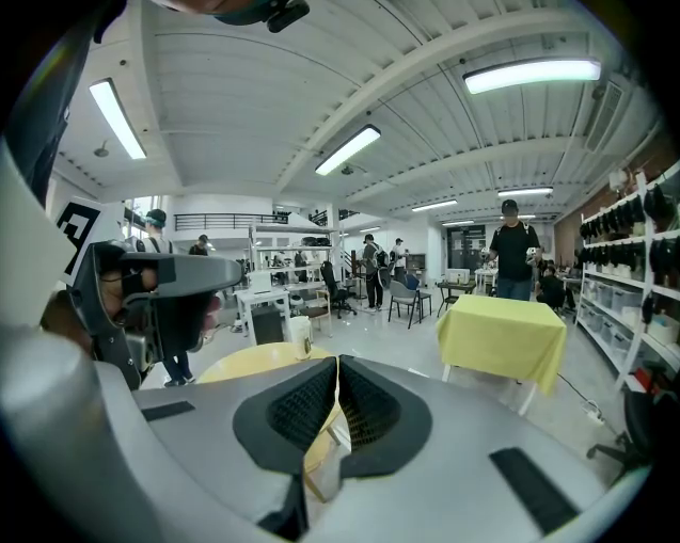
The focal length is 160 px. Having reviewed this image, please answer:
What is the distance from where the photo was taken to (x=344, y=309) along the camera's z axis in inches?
141.90

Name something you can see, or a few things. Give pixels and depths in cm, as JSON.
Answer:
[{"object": "container", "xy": [299, 336], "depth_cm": 62.8}]

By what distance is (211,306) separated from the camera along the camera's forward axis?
0.453ft

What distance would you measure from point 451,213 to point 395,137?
413.9cm

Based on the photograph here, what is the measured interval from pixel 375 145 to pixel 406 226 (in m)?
3.303

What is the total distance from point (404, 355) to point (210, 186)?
424.0 centimetres

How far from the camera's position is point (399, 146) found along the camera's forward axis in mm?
2109

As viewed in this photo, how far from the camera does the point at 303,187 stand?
3.485 m

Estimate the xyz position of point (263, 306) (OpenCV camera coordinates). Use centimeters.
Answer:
(-119.9, 54.6, 235.4)

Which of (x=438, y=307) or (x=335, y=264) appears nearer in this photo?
(x=438, y=307)

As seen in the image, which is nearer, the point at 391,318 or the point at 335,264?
the point at 391,318

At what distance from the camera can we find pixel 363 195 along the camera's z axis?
3.799m

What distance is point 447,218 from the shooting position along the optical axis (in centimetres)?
479.2

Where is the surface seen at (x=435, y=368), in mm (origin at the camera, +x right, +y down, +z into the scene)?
(988, 999, 1383)

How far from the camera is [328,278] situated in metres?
3.044

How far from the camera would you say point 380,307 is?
11.781 feet

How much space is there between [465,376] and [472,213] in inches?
210.42

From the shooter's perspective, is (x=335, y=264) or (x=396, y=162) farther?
(x=335, y=264)
